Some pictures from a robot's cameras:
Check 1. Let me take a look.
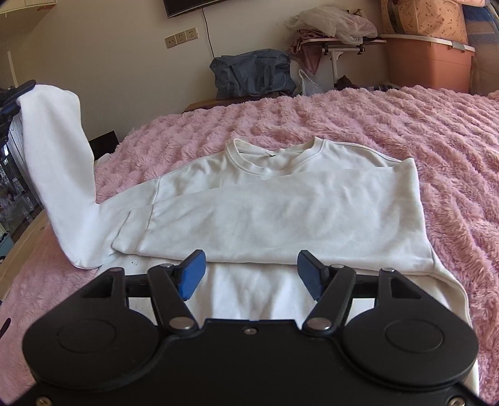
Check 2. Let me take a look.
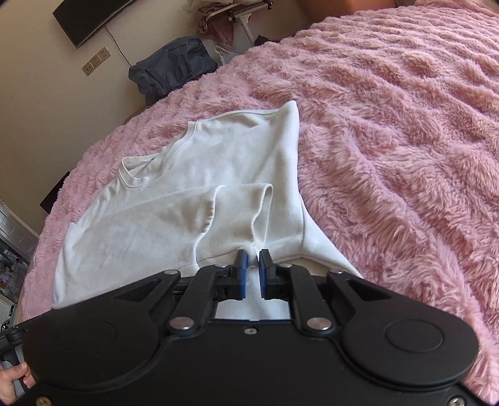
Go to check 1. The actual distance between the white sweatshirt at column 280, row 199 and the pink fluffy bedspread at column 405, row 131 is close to 13.5 in.
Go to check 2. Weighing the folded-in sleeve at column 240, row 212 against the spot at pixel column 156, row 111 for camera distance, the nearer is the folded-in sleeve at column 240, row 212.
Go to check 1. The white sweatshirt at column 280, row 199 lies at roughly 12.7 in from the camera.
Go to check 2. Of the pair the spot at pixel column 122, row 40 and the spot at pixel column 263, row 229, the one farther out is the spot at pixel column 122, row 40.
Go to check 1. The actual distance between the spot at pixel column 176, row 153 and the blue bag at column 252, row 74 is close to 40.7 in.
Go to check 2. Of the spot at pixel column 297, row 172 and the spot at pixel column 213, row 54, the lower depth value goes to the spot at pixel column 297, row 172.
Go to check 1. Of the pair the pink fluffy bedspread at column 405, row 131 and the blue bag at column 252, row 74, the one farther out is the blue bag.
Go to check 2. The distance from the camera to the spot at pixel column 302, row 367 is 1.6 in.
